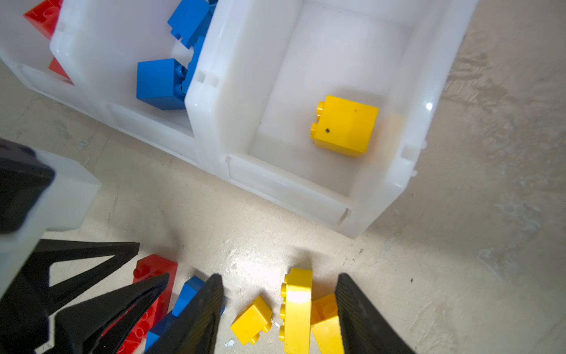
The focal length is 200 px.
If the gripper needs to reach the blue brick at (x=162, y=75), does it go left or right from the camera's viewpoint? left
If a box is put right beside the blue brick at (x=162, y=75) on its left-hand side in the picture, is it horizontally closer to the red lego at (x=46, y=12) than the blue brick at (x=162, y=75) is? yes
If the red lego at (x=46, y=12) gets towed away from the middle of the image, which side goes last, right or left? right
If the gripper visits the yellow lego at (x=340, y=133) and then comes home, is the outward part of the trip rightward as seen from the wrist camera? yes
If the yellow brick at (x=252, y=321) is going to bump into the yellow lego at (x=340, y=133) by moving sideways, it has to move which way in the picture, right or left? right
